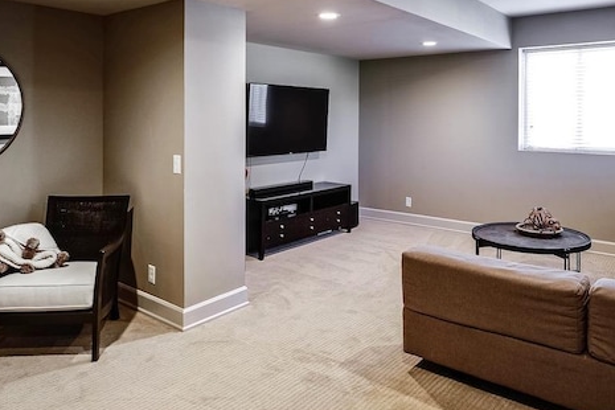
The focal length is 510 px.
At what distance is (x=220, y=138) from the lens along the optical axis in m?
3.66

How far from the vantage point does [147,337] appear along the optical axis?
11.2ft

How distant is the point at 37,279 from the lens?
122 inches

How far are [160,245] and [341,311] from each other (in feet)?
4.52

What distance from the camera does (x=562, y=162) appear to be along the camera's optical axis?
18.1 feet

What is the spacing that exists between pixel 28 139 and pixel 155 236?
3.65ft

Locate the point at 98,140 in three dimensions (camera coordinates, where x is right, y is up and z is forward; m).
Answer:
(-1.61, 0.50, 4.07)

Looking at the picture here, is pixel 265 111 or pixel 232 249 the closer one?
pixel 232 249

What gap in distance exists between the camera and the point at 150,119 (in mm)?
3653

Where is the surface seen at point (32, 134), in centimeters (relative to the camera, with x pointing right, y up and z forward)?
(-193, 50, 374)

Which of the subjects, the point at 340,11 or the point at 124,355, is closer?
the point at 124,355

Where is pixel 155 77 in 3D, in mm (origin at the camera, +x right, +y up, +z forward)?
(-1038, 876, 3578)

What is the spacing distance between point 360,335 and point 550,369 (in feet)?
4.32

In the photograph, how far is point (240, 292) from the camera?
3.89 m

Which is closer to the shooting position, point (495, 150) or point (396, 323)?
point (396, 323)

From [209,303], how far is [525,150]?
161 inches

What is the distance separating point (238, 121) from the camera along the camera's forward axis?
375 cm

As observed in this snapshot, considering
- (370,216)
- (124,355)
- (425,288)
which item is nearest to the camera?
(425,288)

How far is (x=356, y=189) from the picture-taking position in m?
7.51

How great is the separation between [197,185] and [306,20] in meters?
1.65

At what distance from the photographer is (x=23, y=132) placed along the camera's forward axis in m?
3.70

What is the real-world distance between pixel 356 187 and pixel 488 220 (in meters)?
2.06

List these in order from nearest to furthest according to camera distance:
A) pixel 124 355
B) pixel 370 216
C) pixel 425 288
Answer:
pixel 425 288
pixel 124 355
pixel 370 216
